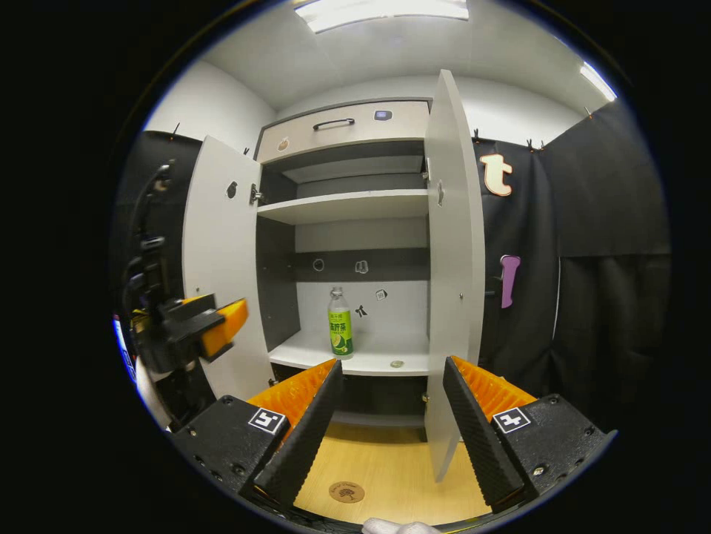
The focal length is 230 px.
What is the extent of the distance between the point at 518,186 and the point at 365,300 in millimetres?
1041

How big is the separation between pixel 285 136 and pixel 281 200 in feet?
0.880

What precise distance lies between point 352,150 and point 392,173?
0.760 feet

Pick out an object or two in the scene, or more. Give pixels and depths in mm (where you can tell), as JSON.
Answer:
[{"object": "round brown coaster", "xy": [346, 492]}, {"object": "wooden tabletop", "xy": [388, 467]}, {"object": "bottle", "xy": [338, 324], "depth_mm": 571}]

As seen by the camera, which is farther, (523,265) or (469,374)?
(523,265)

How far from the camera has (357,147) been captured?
52.8 cm

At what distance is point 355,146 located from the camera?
523 millimetres

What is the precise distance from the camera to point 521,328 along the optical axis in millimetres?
878

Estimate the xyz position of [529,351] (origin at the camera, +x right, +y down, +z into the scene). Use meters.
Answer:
(0.938, 0.514, 0.849)

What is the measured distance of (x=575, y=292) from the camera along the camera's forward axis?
0.665m

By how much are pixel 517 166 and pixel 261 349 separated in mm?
1512

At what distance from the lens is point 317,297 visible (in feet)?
2.678

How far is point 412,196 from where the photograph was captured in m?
0.483

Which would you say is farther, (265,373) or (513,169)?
(513,169)

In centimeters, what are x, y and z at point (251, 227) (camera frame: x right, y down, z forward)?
(-29.9, -13.1, 57.4)

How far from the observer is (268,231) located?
66.3cm

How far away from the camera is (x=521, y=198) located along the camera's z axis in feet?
2.853

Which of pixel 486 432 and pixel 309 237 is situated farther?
pixel 309 237
